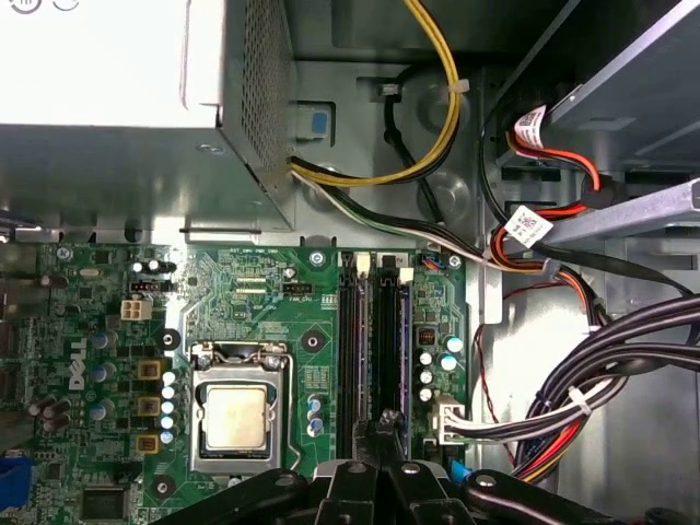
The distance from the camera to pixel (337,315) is 22.5 cm.
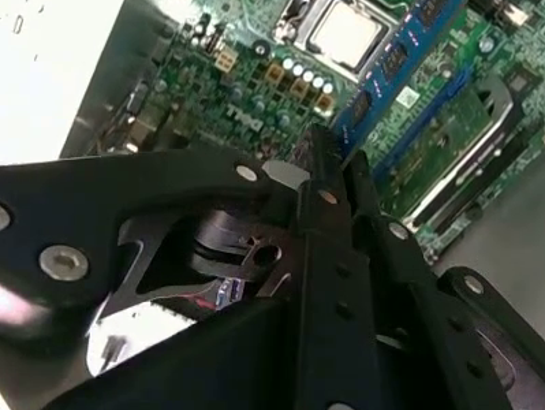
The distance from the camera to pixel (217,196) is 11.0 cm.
